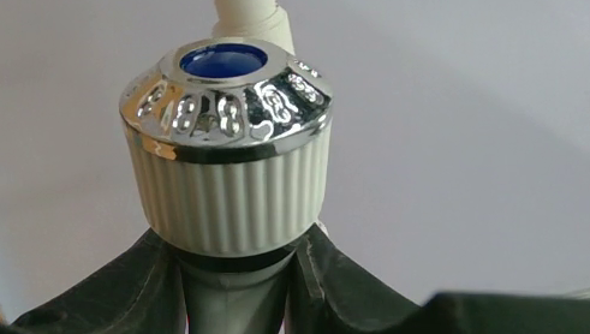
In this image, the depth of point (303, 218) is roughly 10.1 cm.
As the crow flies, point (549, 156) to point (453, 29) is 19.5 cm.
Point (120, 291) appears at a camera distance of 8.5 cm.
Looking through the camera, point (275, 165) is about 8.8 cm away.
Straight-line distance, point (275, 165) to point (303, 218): 1.7 cm.
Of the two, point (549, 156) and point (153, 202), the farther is point (549, 156).
